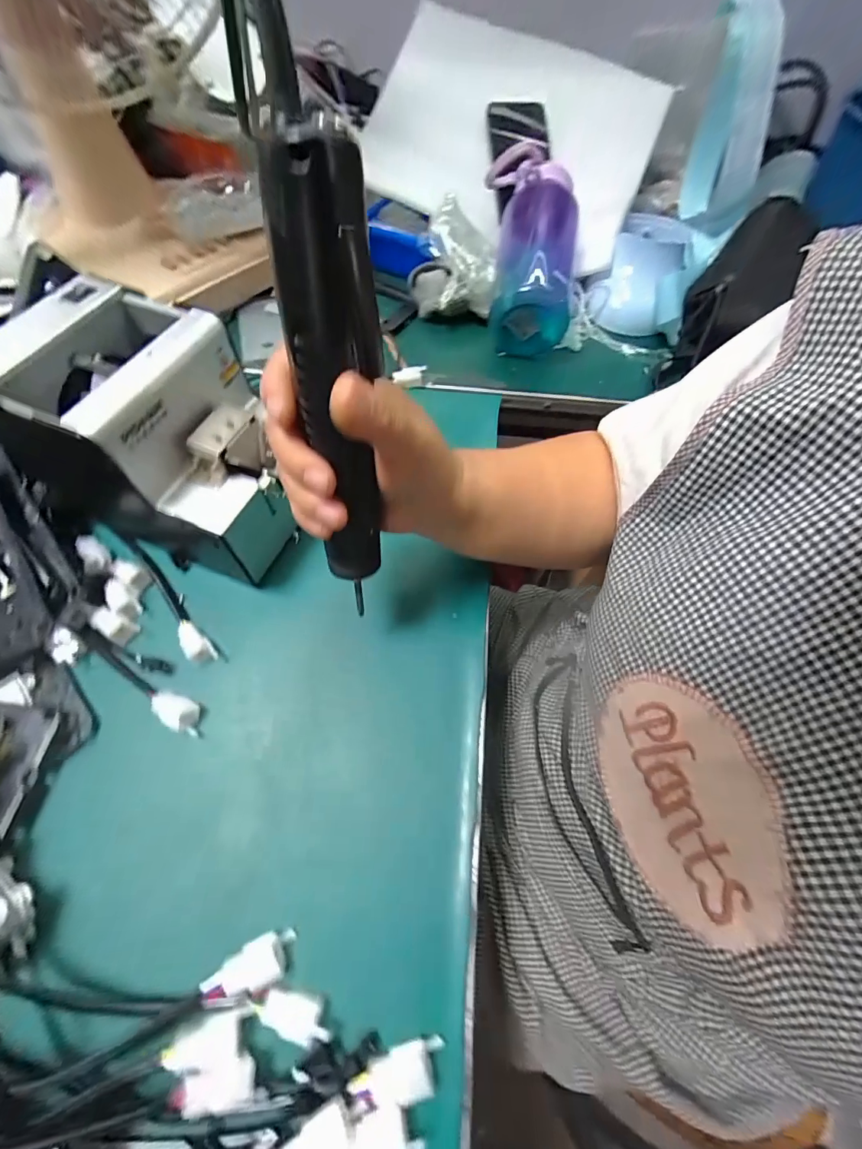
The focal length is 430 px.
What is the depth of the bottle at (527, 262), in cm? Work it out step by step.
Edge pixels: (530, 140), (533, 356)
True size ≈ 24.1 cm
Apparent size = √((533 - 530)² + (356 - 140)²) = 216 px
Distance = focal length × true size / apparent size = 430 × 24.1 / 216 = 48.0 cm
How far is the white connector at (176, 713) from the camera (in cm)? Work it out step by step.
Edge pixels: (150, 705), (202, 720)
True size ≈ 3.8 cm
Apparent size = √((202 - 150)² + (720 - 705)²) = 54 px
Distance = focal length × true size / apparent size = 430 × 3.8 / 54 = 30.3 cm
